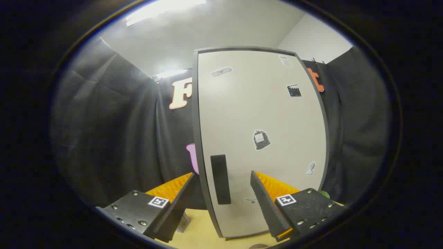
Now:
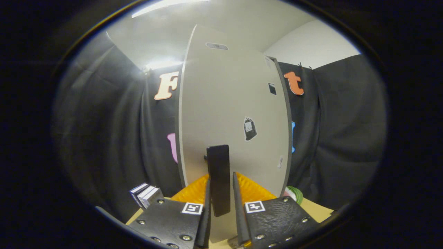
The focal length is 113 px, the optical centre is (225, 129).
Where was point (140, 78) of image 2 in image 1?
[151, 87]
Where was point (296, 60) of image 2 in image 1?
[309, 55]
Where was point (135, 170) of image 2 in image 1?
[153, 181]
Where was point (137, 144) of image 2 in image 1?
[155, 155]
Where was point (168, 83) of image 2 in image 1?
[182, 91]
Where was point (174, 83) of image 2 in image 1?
[188, 90]
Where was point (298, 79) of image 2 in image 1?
[316, 75]
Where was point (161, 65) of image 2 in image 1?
[173, 73]
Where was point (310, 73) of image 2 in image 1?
[325, 68]
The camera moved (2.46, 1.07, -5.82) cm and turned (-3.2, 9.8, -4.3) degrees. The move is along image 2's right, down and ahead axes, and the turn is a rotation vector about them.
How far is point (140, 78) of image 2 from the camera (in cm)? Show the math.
In image 1: (151, 87)
Lens distortion: too large to triangulate
Depth ≈ 78.3 cm
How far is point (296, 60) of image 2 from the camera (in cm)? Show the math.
In image 1: (309, 55)
Lens distortion: too large to triangulate
Depth ≈ 102.2 cm
